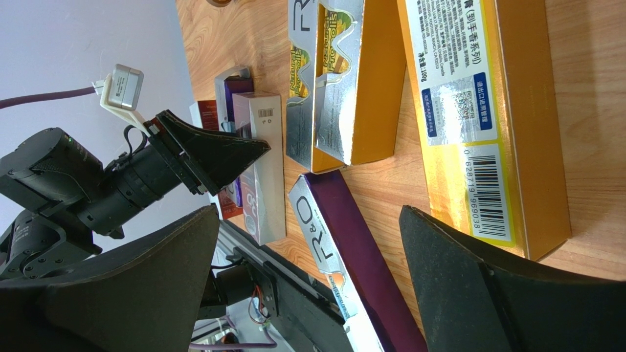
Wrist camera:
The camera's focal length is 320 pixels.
TCP lateral offset to the orange carton located at x=485, y=110 (millimetres; positive means right): 75
distance camera to the orange carton located at x=485, y=110 (millimetres): 132
